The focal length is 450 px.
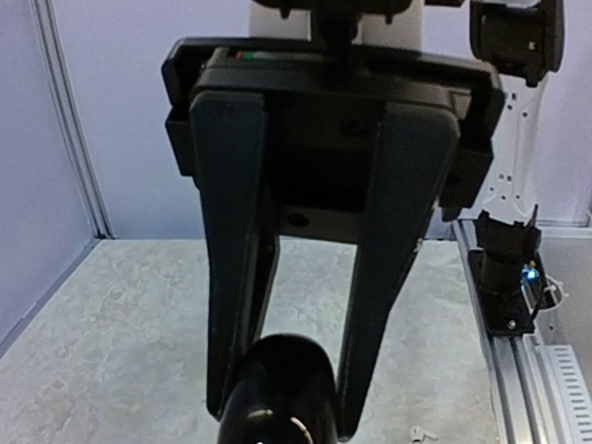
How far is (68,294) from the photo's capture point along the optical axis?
725 mm

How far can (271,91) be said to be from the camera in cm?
11.2

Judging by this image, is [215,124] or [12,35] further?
[12,35]

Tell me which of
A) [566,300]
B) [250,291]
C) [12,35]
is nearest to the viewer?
[250,291]

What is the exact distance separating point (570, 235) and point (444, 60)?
785 mm

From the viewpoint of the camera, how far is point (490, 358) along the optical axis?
522 millimetres

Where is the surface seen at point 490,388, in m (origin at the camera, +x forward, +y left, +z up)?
(0.481, -0.232, -0.193)

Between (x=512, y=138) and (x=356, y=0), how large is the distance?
1.467 feet

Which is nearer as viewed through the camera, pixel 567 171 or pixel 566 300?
pixel 566 300

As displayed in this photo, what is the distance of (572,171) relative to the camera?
2.389 feet

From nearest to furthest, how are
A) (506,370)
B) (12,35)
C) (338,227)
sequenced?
(338,227), (506,370), (12,35)

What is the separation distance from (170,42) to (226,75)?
71.1 cm

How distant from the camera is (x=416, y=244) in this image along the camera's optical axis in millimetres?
101

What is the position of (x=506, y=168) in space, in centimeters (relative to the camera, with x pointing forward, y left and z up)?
(49.1, -24.5, 6.5)

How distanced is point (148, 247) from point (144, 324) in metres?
0.233

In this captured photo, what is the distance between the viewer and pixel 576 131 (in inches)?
27.19

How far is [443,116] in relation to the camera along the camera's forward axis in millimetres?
104

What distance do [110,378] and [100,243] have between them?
0.396 m

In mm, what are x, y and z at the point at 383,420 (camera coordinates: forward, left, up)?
(460, -98, -217)

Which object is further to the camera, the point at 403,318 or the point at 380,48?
the point at 403,318

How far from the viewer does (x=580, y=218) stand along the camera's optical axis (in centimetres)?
76.5

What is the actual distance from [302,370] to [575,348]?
0.575 meters

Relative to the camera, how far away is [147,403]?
1.657 feet
